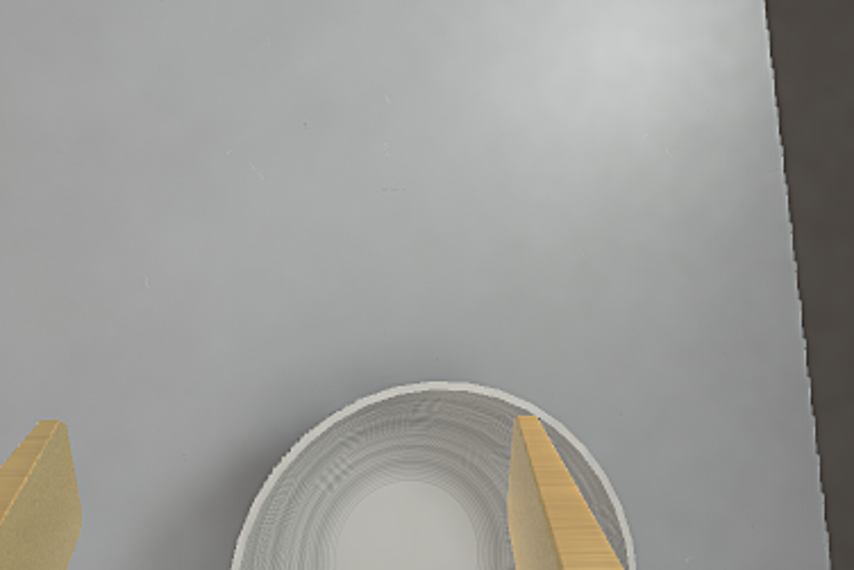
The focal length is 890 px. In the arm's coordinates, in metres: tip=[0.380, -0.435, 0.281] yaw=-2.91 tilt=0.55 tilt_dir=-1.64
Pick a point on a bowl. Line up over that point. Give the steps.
Bowl: pixel (400, 523)
Going straight down, the gripper lands at: (230, 351)
Offset right in the image ~ 0.075 m
Offset up in the image ~ -0.075 m
Image right, in the arm's axes = (cos(yaw), sin(yaw)) = (cos(-2.91), sin(-2.91)) = (-0.973, -0.230)
Image up, in the arm's axes = (-sin(yaw), cos(yaw)) = (0.230, -0.973)
Move = offset right * image right + offset up * image up = 0.075 * (-0.973, -0.230) + (-0.075) * (0.230, -0.973) = (-0.090, 0.056) m
New position = tip + move = (0.380, -0.435) + (-0.090, 0.056) = (0.290, -0.379) m
Length of the move = sqrt((-0.090)**2 + 0.056**2) = 0.106 m
Lined up to begin with (within 0.02 m)? 0.106 >= 0.02, so no
